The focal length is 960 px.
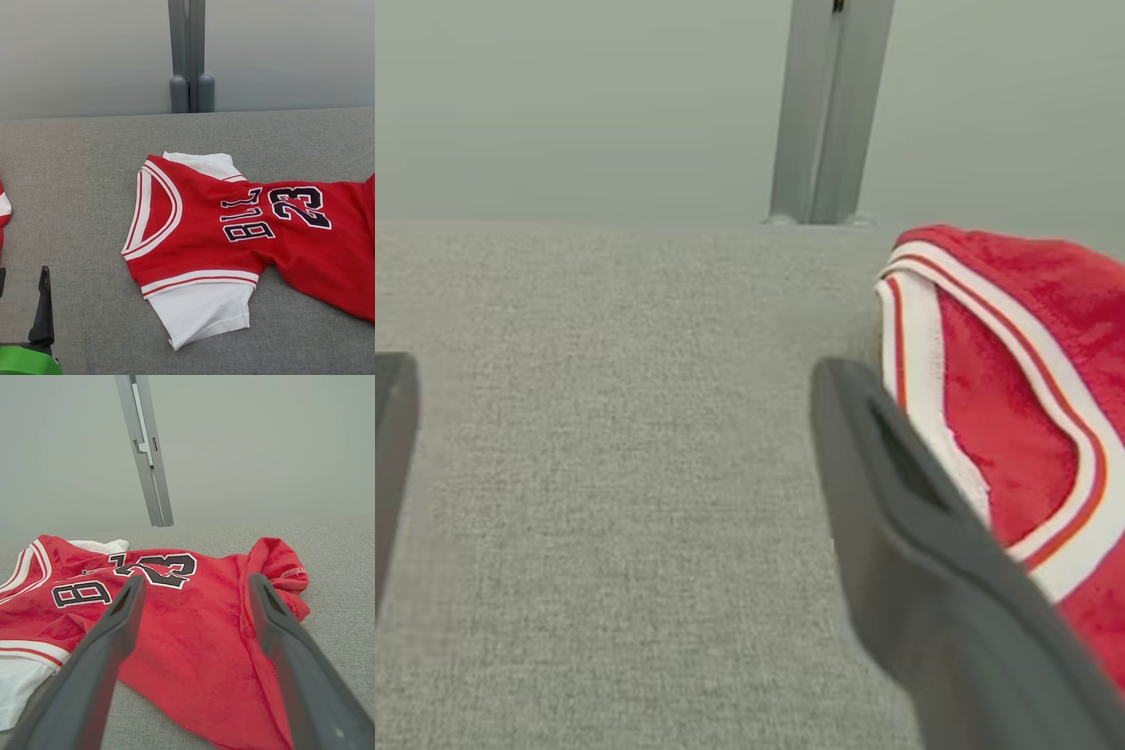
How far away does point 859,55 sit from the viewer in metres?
0.763

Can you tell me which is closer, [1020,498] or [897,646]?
[897,646]

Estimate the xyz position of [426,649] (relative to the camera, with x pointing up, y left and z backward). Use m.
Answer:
(-0.071, 0.083, -0.238)

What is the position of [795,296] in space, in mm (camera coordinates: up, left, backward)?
(34, -18, -412)

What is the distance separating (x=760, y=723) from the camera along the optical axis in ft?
0.771

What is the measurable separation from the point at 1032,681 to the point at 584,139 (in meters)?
0.735

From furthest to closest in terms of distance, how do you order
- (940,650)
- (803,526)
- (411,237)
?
(411,237)
(803,526)
(940,650)

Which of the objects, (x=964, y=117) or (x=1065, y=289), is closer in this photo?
(x=1065, y=289)

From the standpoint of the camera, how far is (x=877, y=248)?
1.550 feet

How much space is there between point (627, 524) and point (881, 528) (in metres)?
0.205

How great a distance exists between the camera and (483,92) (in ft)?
2.371

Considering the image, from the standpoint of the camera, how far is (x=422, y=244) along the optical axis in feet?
1.415

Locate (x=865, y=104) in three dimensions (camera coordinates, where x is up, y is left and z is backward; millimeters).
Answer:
(219, -92, -786)

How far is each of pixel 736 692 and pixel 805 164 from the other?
621 millimetres

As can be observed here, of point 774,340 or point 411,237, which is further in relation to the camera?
point 411,237

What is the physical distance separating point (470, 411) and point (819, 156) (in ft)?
1.794

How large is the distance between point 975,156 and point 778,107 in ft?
0.570

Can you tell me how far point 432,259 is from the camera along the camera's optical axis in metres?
0.417

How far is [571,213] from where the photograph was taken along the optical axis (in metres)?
0.789

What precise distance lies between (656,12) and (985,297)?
466 mm

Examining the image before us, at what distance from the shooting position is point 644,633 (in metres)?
0.251

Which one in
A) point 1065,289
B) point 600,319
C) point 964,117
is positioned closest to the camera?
point 1065,289

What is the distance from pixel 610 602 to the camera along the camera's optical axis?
0.257 m
